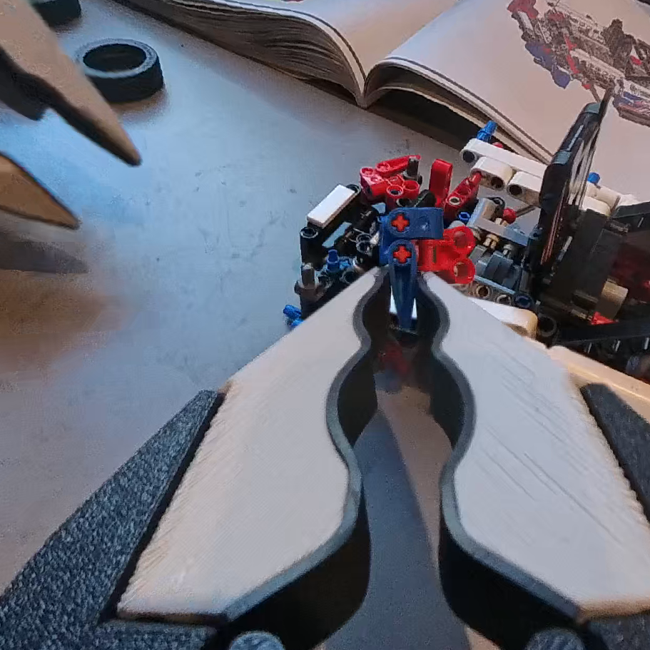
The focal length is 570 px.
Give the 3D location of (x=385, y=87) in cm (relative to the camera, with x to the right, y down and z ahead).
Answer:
(3.7, -12.9, 31.3)

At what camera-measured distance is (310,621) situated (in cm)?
7.0

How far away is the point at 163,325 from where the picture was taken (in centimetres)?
23.1

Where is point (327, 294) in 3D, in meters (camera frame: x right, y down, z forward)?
(0.003, -0.011, 0.210)

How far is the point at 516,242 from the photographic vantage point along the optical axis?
20.8 centimetres

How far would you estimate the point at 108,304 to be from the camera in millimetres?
238

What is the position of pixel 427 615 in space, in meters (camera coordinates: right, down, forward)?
(0.031, 0.084, 0.161)

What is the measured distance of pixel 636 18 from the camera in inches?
14.22

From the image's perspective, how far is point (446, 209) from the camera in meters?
0.220

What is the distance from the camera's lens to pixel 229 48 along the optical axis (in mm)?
366

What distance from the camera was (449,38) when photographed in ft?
1.018

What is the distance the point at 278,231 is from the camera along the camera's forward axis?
26.5cm
